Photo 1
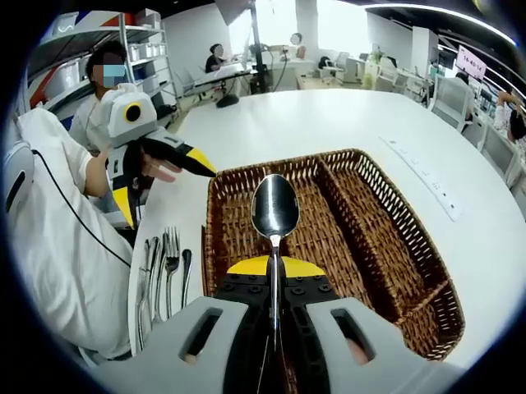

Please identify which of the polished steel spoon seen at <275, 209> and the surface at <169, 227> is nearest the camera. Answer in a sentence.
Of the polished steel spoon seen at <275, 209> and the surface at <169, 227>, the shallower in depth is the polished steel spoon seen at <275, 209>.
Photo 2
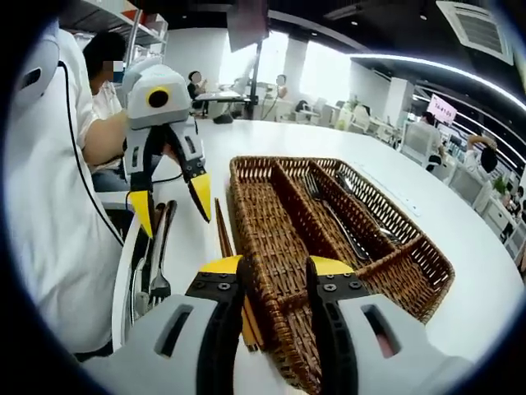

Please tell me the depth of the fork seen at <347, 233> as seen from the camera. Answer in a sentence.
The fork seen at <347, 233> appears at a camera distance of 0.238 metres.
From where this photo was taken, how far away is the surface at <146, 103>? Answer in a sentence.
The scene depth at the surface at <146, 103> is 0.131 metres.
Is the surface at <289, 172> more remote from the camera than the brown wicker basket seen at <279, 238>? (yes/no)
Yes
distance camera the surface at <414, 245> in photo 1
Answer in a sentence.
The estimated depth of the surface at <414, 245> in photo 1 from the camera is 0.165 metres.
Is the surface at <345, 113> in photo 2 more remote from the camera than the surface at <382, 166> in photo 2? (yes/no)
Yes
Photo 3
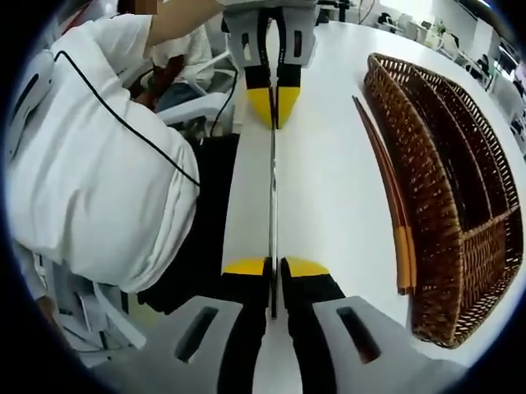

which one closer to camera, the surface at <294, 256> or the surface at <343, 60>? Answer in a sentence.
Of the surface at <294, 256> and the surface at <343, 60>, the lower depth value goes to the surface at <294, 256>.
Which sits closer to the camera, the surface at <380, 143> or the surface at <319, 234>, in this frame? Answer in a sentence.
Of the two, the surface at <380, 143> and the surface at <319, 234>, the one nearest the camera is the surface at <319, 234>.
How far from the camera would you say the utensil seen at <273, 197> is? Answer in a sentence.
The camera is separated from the utensil seen at <273, 197> by 0.142 metres.
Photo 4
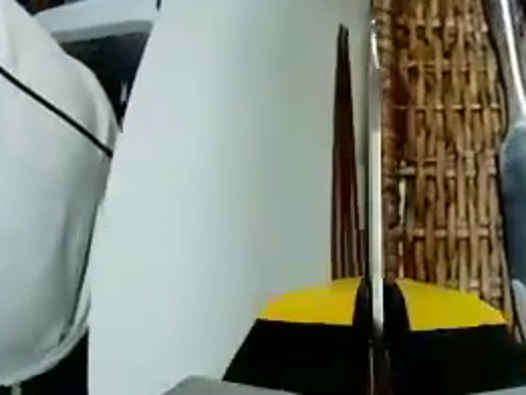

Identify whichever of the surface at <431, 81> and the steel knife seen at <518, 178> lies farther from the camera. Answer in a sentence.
Of the surface at <431, 81> and the steel knife seen at <518, 178>, the camera is farther from the surface at <431, 81>.
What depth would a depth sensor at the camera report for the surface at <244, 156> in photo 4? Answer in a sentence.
From the lens, the surface at <244, 156> in photo 4 is about 0.228 metres away.
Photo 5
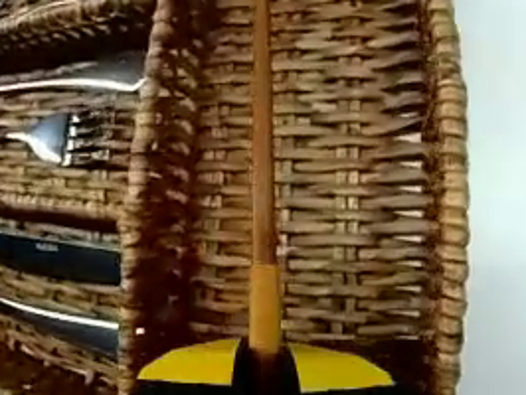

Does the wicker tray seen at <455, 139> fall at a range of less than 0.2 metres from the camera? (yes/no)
Yes
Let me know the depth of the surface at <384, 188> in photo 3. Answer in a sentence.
The photo places the surface at <384, 188> in photo 3 at a depth of 0.136 metres.
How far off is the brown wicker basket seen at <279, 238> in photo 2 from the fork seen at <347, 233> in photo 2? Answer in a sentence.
As the crow flies, the fork seen at <347, 233> in photo 2 to the brown wicker basket seen at <279, 238> in photo 2 is 0.103 metres.
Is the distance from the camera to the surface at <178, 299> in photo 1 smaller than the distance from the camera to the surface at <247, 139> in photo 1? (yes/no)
Yes
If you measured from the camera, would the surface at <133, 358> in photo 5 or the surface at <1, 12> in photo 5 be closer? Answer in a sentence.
The surface at <133, 358> in photo 5 and the surface at <1, 12> in photo 5 differ in depth, and the closer of them is the surface at <133, 358> in photo 5.
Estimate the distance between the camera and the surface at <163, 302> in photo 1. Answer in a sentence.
The range from the camera to the surface at <163, 302> in photo 1 is 0.155 metres.
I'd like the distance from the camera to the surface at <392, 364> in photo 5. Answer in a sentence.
Seen from the camera, the surface at <392, 364> in photo 5 lies at a depth of 0.139 metres.
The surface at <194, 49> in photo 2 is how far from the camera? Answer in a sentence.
The z-distance from the camera to the surface at <194, 49> in photo 2 is 2.598 metres.
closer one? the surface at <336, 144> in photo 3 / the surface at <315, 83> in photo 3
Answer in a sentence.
Checking the surface at <336, 144> in photo 3 against the surface at <315, 83> in photo 3, the one with less depth is the surface at <336, 144> in photo 3.
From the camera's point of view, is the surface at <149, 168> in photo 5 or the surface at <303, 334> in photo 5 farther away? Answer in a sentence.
Of the surface at <303, 334> in photo 5 and the surface at <149, 168> in photo 5, the one with the larger depth is the surface at <303, 334> in photo 5.
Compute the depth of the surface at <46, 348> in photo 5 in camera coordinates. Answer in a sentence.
The scene depth at the surface at <46, 348> in photo 5 is 0.181 metres.
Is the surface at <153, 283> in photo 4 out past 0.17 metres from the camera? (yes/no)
Yes
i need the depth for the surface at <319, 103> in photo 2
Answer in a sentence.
By my estimate, the surface at <319, 103> in photo 2 is 3.936 metres from the camera.
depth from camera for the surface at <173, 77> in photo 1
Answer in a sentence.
By my estimate, the surface at <173, 77> in photo 1 is 2.669 metres from the camera.
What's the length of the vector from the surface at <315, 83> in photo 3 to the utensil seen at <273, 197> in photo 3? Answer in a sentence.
The straight-line distance between the surface at <315, 83> in photo 3 and the utensil seen at <273, 197> in photo 3 is 0.177 metres.
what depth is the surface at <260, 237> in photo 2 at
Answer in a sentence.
From where the picture was taken, the surface at <260, 237> in photo 2 is about 0.226 metres away.
